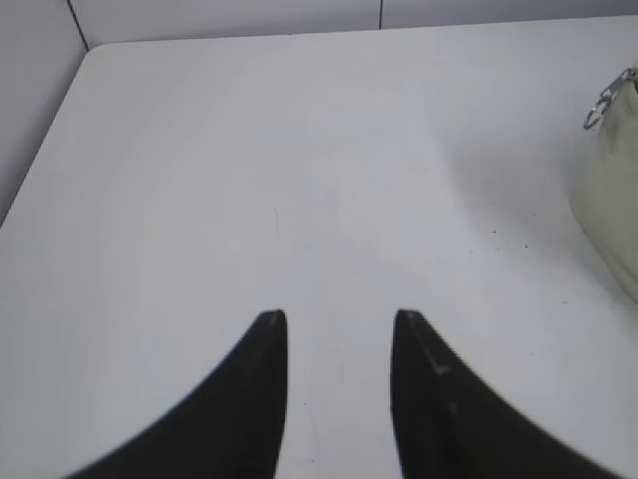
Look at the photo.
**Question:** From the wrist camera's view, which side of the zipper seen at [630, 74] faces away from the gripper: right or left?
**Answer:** right

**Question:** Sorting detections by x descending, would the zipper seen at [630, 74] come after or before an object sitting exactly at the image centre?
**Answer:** before

